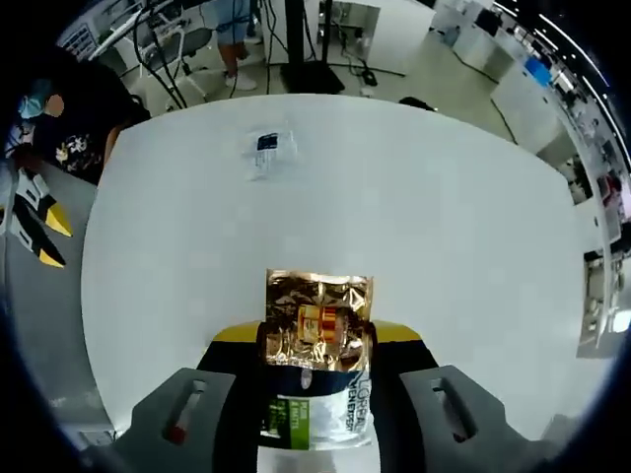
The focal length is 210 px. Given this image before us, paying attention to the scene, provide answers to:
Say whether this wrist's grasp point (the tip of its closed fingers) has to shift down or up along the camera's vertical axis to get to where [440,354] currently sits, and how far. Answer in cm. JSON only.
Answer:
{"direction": "down", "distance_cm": 6.6}

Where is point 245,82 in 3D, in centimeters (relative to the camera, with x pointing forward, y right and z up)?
(119.2, -53.1, 111.9)

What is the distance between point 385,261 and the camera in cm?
17.7

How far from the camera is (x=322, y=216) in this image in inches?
7.28

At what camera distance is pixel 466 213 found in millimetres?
195

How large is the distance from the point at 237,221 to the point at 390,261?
0.143 meters

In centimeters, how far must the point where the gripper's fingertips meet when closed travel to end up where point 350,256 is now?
6.2

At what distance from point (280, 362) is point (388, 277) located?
11.6cm

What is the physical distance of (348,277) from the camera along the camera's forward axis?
0.393 ft

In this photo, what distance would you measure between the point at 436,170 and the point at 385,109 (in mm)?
102

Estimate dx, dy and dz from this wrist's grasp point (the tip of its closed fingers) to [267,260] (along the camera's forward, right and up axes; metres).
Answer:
(0.045, -0.053, 0.031)

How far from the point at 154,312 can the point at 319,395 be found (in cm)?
17.9

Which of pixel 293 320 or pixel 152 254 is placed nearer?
pixel 293 320

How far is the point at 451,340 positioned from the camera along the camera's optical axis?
0.158 m

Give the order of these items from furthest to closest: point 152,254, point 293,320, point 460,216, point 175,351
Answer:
point 460,216 → point 152,254 → point 175,351 → point 293,320

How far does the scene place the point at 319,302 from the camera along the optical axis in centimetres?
11.5

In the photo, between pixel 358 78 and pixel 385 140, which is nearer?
pixel 385 140

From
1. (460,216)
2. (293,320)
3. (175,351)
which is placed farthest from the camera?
(460,216)

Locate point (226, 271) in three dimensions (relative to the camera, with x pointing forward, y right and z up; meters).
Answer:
(0.168, -0.080, -0.034)

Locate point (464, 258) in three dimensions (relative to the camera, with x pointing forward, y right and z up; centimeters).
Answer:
(18.1, 15.7, -2.8)

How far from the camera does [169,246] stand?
17.0 centimetres

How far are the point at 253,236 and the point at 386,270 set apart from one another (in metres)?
0.121

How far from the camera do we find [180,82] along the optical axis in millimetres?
1125

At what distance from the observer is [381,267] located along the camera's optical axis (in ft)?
0.575

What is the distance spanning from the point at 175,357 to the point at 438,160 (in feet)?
1.190

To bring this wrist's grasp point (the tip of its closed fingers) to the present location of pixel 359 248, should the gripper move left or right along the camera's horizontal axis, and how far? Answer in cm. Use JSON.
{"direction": "right", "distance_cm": 2.5}
